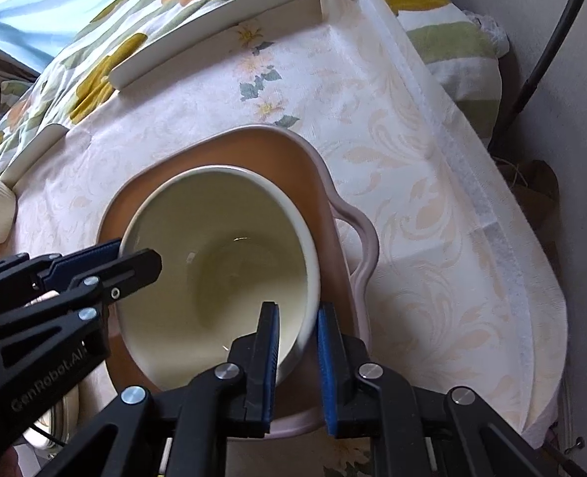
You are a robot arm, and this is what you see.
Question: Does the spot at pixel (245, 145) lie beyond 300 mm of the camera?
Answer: No.

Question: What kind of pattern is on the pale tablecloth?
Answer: The tablecloth has a floral pattern with leaves and swirling shapes.

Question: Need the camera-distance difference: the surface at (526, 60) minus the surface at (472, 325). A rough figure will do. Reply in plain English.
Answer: The surface at (526, 60) sits deeper in the scene than the surface at (472, 325), by 261 mm.

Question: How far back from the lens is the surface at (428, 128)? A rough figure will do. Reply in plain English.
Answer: The surface at (428, 128) has a depth from the camera of 156 mm.

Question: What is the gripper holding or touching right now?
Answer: The rim of the cream bowl

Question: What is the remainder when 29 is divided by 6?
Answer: The remainder is 5.

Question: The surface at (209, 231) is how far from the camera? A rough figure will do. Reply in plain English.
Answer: The range from the camera to the surface at (209, 231) is 154 mm.

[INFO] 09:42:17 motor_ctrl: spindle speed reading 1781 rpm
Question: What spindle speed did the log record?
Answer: 1781 rpm

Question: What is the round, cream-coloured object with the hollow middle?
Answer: It is a cream-coloured bowl.

